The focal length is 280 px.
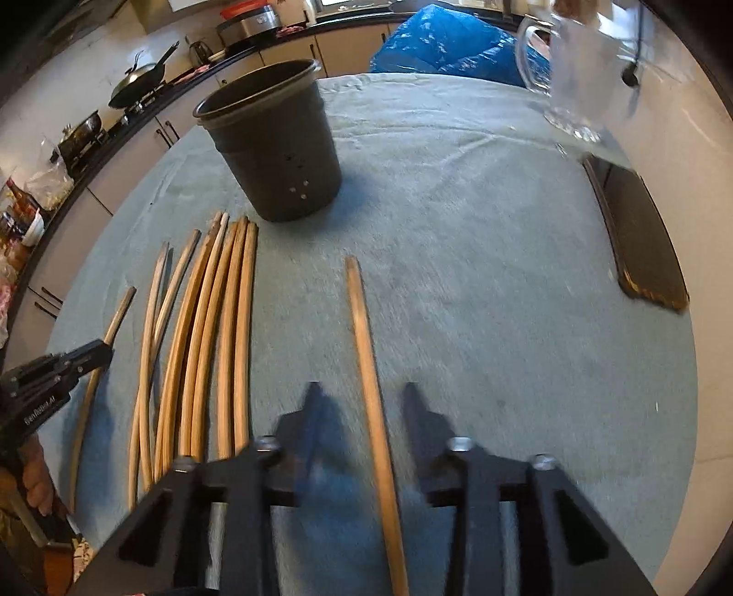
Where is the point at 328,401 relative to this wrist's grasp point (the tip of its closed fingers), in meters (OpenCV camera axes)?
(-0.017, 0.004, 0.002)

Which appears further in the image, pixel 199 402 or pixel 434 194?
pixel 434 194

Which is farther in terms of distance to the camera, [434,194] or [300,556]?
[434,194]

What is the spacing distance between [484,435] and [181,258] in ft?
0.79

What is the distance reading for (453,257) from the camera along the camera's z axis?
0.15 m

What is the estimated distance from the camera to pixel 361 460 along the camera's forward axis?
0.381ft

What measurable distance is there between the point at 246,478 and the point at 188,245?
20.6 cm

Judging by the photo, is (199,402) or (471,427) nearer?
(471,427)

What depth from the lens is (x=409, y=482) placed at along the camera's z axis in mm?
108

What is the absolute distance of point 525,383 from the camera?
117 millimetres

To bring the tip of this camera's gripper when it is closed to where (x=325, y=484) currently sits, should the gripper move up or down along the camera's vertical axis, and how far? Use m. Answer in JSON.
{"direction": "down", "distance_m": 0.041}

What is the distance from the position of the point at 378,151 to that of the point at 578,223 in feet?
0.56

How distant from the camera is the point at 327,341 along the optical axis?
0.14 meters

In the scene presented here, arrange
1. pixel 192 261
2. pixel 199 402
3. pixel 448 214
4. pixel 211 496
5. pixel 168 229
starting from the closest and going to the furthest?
pixel 211 496 → pixel 199 402 → pixel 448 214 → pixel 192 261 → pixel 168 229

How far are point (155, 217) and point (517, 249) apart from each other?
355 mm

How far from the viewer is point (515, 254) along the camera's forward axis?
14.7 centimetres

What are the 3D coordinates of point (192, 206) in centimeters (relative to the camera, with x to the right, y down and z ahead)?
(-17.2, -11.4, 23.4)

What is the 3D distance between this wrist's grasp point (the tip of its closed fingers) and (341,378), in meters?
0.01

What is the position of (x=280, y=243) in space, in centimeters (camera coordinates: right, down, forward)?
(-5.5, -5.1, 18.3)

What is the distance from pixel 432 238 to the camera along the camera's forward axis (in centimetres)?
16.2

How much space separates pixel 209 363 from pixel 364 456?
10.5 centimetres

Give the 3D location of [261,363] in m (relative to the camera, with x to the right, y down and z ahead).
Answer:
(-0.054, 0.025, 0.146)

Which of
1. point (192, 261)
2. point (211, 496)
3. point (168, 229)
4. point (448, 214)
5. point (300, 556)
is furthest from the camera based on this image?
point (168, 229)

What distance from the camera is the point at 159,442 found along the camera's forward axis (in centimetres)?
12.7

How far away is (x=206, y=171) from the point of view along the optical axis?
26.3 cm

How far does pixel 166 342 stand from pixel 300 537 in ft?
0.51

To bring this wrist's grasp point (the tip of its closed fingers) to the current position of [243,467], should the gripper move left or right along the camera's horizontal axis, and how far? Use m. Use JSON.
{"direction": "left", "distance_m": 0.034}
